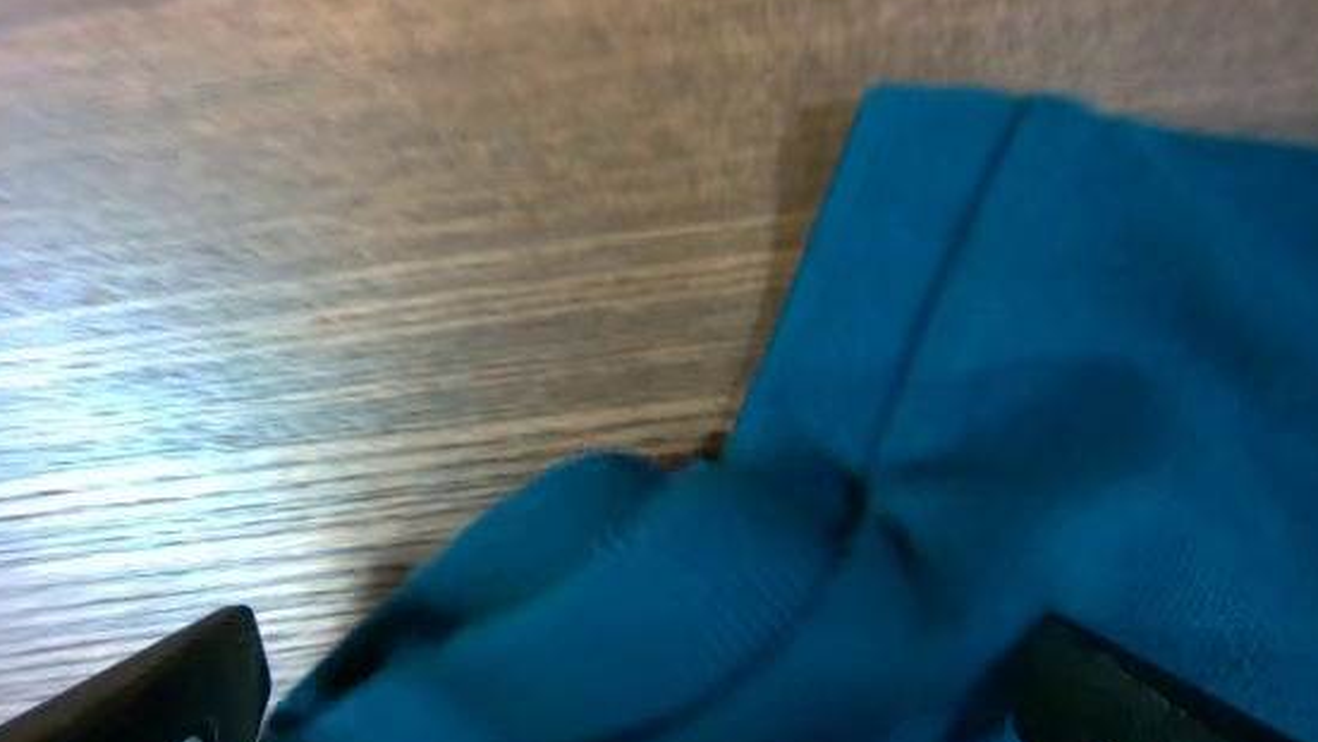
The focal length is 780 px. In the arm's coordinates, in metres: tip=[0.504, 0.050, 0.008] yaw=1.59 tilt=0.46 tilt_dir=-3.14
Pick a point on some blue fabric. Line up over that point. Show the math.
Blue fabric: pixel (1082, 422)
Spot straight below the gripper: (651, 627)
Offset right in the image ≈ 0.058 m
Offset up in the image ≈ 0.027 m
Image right, in the arm's axes = (cos(yaw), sin(yaw)) = (cos(1.59), sin(1.59)) = (-0.019, 1.000)
Image up, in the arm's axes = (-sin(yaw), cos(yaw)) = (-1.000, -0.019)
Move = offset right * image right + offset up * image up = 0.058 * (-0.019, 1.000) + 0.027 * (-1.000, -0.019) = (-0.028, 0.057) m
Goal = tip + move = (0.504, 0.050) + (-0.028, 0.057) = (0.476, 0.107) m
Length of the move = sqrt((-0.028)^2 + 0.057^2) = 0.064 m
Lined up already (within 0.02 m)? 0.064 >= 0.02, so no
